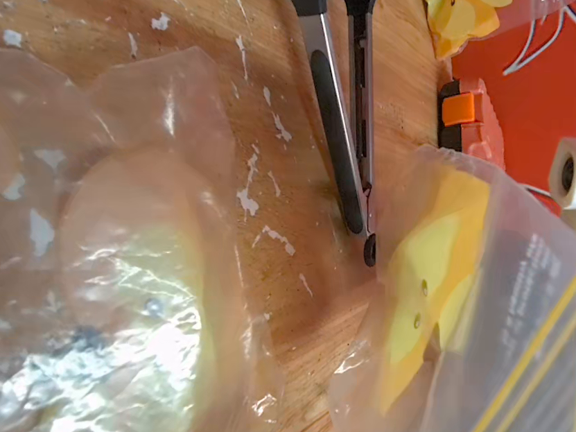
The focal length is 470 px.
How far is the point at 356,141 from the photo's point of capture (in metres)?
0.339

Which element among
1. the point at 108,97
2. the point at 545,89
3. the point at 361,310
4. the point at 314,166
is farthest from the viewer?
the point at 545,89

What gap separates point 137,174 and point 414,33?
42.1 cm

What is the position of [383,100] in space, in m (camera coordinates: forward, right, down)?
(0.427, 0.090, -0.099)

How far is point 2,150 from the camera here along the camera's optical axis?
0.162 m

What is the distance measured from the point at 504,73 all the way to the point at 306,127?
532mm

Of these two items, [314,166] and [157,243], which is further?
[314,166]

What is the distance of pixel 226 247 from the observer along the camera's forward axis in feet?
0.775

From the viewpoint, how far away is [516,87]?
691 mm

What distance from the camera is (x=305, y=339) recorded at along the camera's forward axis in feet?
0.935

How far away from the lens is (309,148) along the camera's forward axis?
31.2cm

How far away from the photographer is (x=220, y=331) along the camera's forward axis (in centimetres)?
22.6

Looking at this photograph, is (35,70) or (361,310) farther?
(361,310)

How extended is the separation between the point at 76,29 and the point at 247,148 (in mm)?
93

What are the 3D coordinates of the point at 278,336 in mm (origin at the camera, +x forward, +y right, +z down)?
(264, -3, 64)

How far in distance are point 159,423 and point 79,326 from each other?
5.0 cm

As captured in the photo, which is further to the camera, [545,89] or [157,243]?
[545,89]

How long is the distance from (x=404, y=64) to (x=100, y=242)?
390 millimetres

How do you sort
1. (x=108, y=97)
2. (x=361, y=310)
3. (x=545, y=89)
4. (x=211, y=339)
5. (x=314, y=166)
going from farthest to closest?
(x=545, y=89)
(x=361, y=310)
(x=314, y=166)
(x=211, y=339)
(x=108, y=97)

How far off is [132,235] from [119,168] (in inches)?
0.94

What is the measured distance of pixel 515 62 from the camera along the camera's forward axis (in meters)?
0.690

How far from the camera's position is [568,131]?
648 millimetres

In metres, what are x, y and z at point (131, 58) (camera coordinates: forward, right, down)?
(0.203, -0.058, -0.056)
